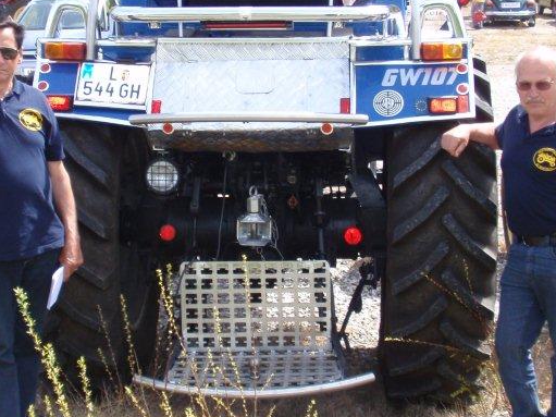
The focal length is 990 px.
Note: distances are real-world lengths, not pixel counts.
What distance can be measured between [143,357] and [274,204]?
1.02m

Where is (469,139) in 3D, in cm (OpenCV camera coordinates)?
(79, -28, 405)

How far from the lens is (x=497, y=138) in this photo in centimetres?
401

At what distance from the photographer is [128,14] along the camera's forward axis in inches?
170

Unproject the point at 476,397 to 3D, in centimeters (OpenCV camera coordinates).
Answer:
(91, 87, 452)

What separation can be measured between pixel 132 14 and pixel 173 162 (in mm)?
705

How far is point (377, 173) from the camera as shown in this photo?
5240mm

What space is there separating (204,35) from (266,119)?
114cm

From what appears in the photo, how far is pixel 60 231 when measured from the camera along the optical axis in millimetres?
3983

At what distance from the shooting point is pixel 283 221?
4.49 meters

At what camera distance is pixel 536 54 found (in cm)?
374

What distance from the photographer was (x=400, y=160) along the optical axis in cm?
418

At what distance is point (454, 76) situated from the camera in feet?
13.5

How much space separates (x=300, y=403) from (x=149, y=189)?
1245 mm

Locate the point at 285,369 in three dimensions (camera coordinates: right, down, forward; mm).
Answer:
(35, 727, 4460)

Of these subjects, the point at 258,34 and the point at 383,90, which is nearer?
the point at 383,90

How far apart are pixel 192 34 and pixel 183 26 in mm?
59

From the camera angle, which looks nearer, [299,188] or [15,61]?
[15,61]

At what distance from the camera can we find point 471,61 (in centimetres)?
431

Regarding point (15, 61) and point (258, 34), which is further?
point (258, 34)

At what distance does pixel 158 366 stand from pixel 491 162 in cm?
202
